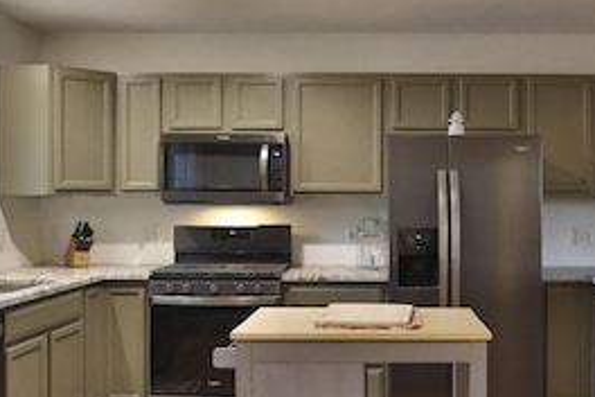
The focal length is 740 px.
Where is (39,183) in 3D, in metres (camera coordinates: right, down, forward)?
(-1.49, -0.08, 4.51)

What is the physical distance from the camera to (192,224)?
4936 mm

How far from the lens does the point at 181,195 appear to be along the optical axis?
4.57 meters

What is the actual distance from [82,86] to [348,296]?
80.7 inches

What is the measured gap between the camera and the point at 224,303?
4212 millimetres

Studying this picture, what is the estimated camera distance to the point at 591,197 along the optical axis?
444 centimetres

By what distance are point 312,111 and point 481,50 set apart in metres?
1.21

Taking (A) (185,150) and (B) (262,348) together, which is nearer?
(B) (262,348)

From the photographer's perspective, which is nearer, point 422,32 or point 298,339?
point 298,339

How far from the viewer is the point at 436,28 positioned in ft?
15.1

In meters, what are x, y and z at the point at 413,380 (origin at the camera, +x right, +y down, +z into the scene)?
(0.64, 0.99, 3.97)

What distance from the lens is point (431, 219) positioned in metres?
4.03

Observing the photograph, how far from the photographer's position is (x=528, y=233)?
3.96 metres

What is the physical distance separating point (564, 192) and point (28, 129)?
128 inches

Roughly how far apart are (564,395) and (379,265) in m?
1.39

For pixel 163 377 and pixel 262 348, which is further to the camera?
pixel 163 377

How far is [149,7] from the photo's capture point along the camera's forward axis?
4350mm

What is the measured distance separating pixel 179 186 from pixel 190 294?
2.30 feet

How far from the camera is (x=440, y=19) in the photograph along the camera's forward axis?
14.4 ft

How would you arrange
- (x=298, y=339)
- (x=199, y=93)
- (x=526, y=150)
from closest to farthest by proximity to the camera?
(x=298, y=339) < (x=526, y=150) < (x=199, y=93)

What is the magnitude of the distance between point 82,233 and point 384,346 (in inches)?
125

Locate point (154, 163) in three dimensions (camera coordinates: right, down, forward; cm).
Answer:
(-87, -21, 468)

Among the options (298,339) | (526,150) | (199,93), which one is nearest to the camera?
(298,339)
